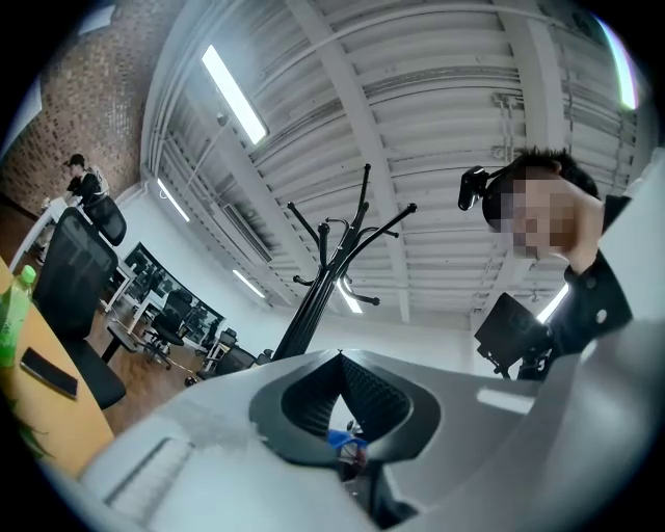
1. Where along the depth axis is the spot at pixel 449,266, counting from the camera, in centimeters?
212.0 centimeters
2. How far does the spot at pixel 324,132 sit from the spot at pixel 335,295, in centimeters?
314.7 centimeters
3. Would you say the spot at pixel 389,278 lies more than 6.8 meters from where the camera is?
No
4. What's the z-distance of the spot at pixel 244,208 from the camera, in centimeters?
259.0 centimeters
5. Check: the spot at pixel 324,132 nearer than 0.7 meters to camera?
No
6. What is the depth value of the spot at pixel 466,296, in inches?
96.0 inches
